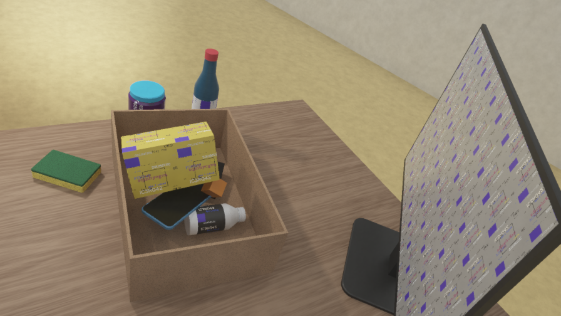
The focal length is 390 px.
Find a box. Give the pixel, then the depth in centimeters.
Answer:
(170, 158), 70.1 centimeters

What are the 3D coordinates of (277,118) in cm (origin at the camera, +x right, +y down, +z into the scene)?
(-1.0, -11.8, 117.7)

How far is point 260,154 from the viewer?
1.027m

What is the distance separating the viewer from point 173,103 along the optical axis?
8.629ft

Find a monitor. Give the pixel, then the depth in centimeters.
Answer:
[462,204], 55.3 centimeters

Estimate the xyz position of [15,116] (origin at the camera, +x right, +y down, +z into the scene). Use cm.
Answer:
(-146.7, -22.7, 217.2)

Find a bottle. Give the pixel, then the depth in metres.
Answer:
[213, 219], 0.760 metres

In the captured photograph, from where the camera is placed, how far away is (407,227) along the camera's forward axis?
2.523ft

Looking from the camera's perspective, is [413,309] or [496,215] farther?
[413,309]

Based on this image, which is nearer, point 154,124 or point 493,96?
point 493,96

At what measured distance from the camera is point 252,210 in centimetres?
82.2

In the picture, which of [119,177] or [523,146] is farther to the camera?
[119,177]

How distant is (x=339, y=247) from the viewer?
2.783 feet

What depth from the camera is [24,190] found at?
2.510 ft

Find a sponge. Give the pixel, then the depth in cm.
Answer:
(66, 170), 79.6 cm

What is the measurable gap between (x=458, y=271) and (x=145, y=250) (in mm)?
528

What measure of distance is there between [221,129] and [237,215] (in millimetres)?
262

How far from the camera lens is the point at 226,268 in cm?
68.6

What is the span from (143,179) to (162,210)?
6.7 cm

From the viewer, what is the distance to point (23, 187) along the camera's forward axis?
0.770 m

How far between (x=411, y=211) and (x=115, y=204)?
0.595 metres
